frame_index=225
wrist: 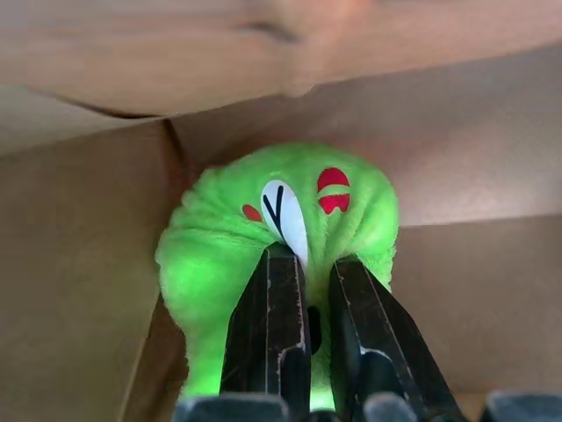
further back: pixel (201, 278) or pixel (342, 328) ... pixel (201, 278)
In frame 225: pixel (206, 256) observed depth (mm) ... 107
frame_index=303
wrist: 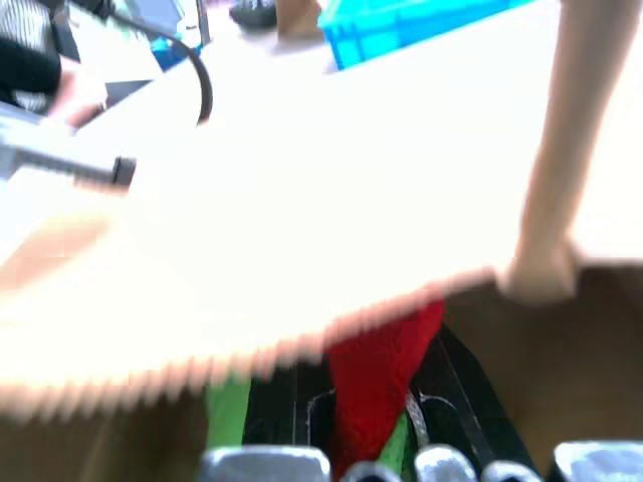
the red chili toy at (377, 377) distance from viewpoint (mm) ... 61
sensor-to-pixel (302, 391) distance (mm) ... 61
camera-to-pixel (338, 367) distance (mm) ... 63
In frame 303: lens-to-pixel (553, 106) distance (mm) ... 60
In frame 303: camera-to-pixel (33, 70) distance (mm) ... 95
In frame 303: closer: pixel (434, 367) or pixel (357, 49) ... pixel (434, 367)
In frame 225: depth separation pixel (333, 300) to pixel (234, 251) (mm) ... 27
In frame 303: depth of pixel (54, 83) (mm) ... 101
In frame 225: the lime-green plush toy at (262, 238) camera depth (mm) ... 104
